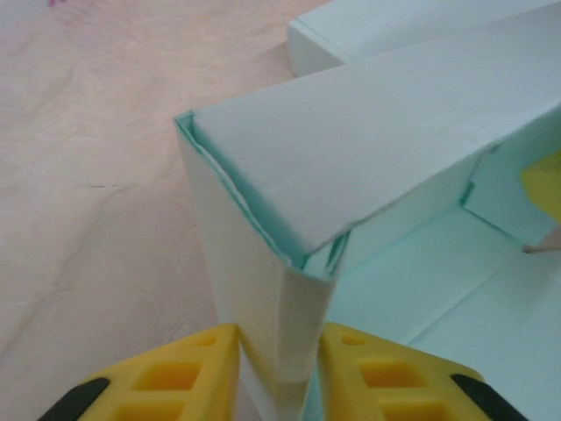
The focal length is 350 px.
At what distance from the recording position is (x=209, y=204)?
76mm

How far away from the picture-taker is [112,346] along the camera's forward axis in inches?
6.60

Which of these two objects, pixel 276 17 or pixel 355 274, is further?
pixel 276 17

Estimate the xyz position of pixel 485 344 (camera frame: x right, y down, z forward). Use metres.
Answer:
(0.095, 0.060, 0.154)

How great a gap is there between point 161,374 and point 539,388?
15.9cm

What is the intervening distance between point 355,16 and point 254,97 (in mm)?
181

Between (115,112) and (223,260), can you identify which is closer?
(223,260)

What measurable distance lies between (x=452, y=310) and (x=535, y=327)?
0.04m

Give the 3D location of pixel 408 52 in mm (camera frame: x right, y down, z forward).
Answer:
(39, -46, 100)

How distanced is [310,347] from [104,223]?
0.572 feet

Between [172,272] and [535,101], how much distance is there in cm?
16.8

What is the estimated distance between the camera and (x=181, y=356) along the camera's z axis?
0.237 feet

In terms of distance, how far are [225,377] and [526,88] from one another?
0.320ft

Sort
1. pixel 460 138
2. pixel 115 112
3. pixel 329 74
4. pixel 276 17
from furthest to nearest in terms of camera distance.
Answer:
pixel 276 17 → pixel 115 112 → pixel 329 74 → pixel 460 138

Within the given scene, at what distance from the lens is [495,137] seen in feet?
0.23

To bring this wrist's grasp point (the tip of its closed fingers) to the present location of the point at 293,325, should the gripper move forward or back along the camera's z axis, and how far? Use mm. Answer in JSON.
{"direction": "back", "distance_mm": 28}

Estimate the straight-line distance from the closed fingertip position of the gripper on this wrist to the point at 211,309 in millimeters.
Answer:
88

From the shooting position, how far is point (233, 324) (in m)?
0.09

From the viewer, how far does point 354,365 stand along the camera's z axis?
0.07 metres

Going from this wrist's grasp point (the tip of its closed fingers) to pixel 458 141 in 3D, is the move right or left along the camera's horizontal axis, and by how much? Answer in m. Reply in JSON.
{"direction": "right", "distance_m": 0.036}

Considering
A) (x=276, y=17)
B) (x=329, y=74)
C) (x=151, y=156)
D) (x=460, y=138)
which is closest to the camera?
(x=460, y=138)

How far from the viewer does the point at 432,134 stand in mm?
71

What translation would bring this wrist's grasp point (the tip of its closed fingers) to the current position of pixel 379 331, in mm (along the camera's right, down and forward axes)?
(48, 21, 67)

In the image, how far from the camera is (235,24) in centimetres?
30.2

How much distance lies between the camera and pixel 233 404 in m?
0.09

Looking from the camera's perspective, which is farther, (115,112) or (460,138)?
(115,112)

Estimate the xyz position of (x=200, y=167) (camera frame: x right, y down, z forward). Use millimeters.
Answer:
(-16, -9, 72)
